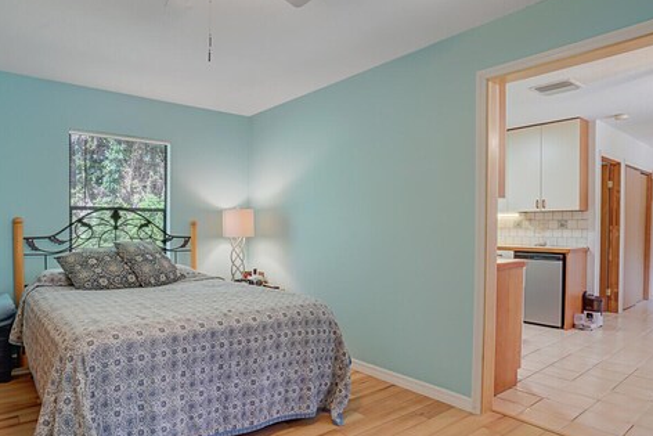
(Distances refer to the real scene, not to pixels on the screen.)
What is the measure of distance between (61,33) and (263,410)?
2.72m

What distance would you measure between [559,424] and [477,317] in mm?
749

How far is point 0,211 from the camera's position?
136 inches

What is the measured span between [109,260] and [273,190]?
1.88m

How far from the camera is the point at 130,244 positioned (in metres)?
3.54

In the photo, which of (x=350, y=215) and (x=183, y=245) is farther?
(x=183, y=245)

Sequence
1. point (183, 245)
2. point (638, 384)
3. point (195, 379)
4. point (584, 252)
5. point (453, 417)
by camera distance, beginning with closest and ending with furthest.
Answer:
1. point (195, 379)
2. point (453, 417)
3. point (638, 384)
4. point (183, 245)
5. point (584, 252)

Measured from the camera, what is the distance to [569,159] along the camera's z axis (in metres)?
5.26

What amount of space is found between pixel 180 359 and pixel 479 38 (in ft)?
8.57

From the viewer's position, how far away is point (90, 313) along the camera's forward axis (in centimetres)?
224

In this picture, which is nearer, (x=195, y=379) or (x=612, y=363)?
(x=195, y=379)

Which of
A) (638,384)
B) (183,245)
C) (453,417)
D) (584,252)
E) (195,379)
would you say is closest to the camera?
(195,379)

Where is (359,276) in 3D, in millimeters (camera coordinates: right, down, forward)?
(270, 497, 3699)

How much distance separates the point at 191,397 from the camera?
2.10 meters

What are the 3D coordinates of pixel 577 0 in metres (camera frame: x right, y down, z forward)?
(1.34, -1.16, 2.44)

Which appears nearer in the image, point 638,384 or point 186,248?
point 638,384

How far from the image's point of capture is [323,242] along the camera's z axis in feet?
13.4

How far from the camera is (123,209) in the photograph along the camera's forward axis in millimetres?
4157

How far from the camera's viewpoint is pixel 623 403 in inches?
116

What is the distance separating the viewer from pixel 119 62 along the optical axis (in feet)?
11.0

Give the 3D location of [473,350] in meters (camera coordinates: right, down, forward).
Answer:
(0.94, 0.86, 2.82)

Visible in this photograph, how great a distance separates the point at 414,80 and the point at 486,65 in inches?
22.7

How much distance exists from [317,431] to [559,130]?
4.60m
